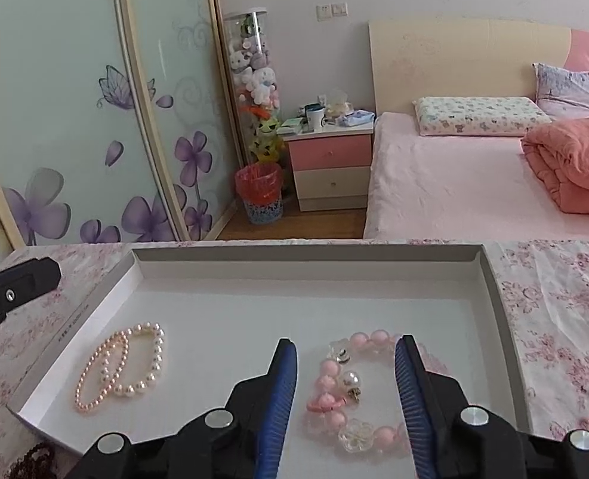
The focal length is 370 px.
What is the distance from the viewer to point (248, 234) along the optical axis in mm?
1983

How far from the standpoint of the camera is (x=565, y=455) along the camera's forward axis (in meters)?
0.052

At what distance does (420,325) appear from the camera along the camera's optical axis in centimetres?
23.9

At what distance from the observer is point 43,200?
3.174 ft

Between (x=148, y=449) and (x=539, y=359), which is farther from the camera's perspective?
(x=539, y=359)

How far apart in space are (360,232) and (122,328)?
1.564 meters

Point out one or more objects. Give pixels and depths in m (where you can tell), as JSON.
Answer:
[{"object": "shallow white tray", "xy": [486, 282], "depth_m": 0.233}, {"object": "dark red bead bracelet", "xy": [31, 476]}, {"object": "bed", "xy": [496, 190], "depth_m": 1.036}]

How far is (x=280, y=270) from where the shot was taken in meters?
0.310

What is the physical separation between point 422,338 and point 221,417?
0.185m

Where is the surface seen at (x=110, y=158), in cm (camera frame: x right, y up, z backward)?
(-71.7, 31.2, -127.5)

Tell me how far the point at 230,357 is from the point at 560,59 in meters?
2.235

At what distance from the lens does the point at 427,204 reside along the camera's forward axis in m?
1.027

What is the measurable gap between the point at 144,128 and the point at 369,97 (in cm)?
125.5

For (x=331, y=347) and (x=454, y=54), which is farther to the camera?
(x=454, y=54)

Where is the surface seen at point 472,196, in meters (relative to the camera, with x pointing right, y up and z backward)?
(0.540, 0.136, -1.027)

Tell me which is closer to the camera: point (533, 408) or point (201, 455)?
point (201, 455)

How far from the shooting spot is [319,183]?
1965mm

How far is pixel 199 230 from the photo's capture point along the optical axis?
6.117 feet
